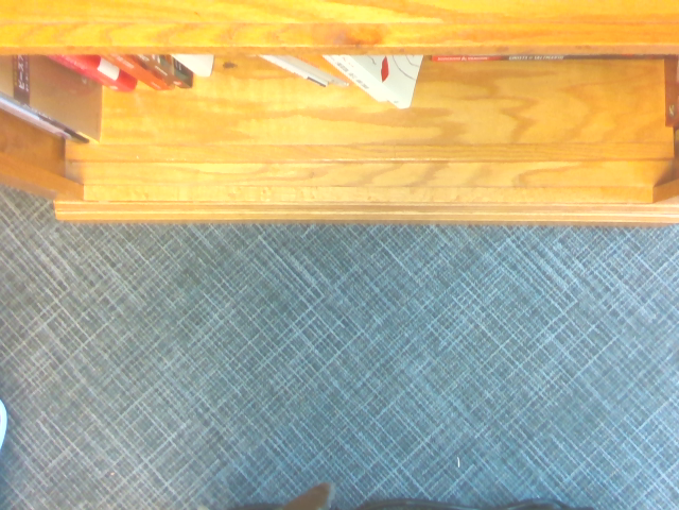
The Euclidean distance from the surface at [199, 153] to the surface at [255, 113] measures 3.2 in.
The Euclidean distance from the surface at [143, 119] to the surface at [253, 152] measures 5.2 in.
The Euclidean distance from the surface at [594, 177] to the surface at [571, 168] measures 1.1 in.
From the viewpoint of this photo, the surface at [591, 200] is 29.3 in away.
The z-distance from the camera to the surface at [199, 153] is 29.8 in.
